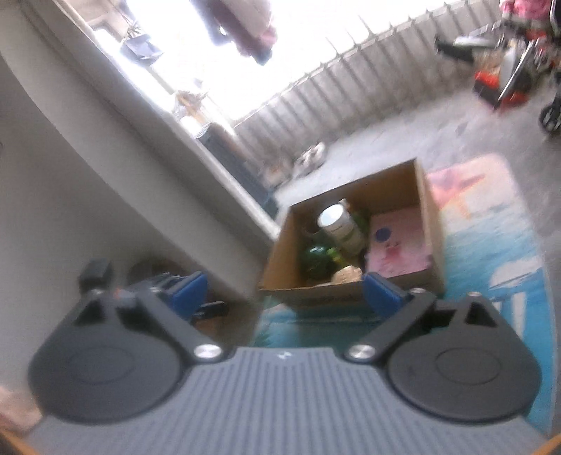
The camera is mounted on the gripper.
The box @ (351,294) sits 0.394 m from the camera.
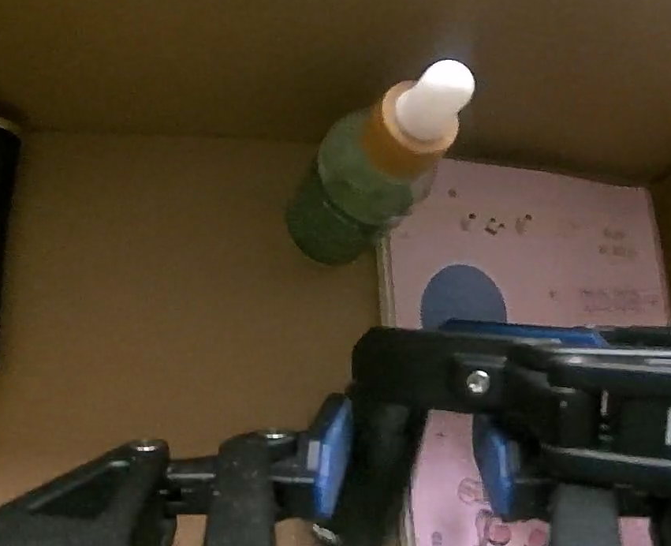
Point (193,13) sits 0.144 m from the camera.
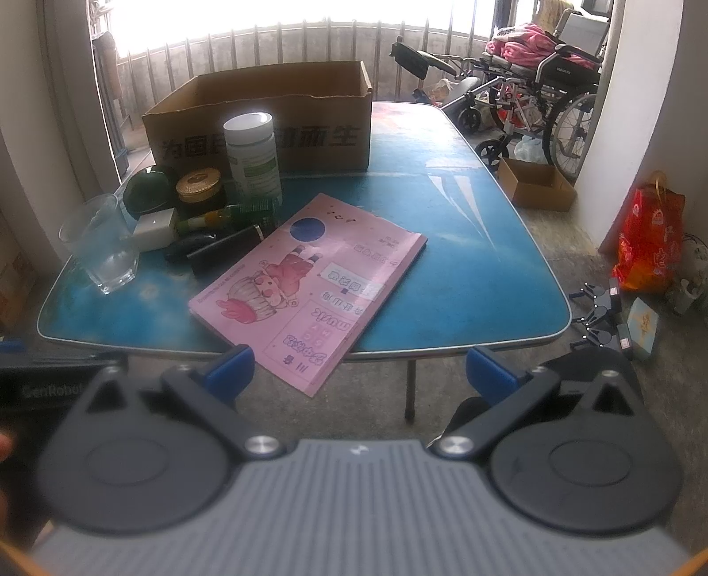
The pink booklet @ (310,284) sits 0.285 m from the camera.
